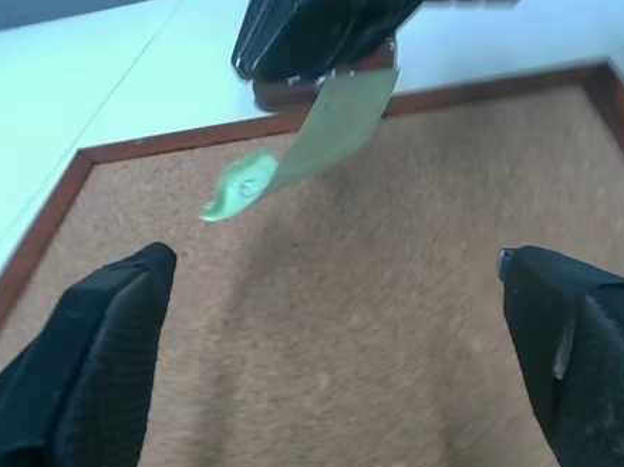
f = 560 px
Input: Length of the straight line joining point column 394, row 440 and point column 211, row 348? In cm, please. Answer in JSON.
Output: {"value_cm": 7.2}
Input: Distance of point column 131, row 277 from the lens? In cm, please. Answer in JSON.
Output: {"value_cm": 8.5}
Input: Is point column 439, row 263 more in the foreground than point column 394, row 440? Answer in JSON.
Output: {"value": false}
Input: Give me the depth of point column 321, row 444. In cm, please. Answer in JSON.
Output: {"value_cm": 16.2}
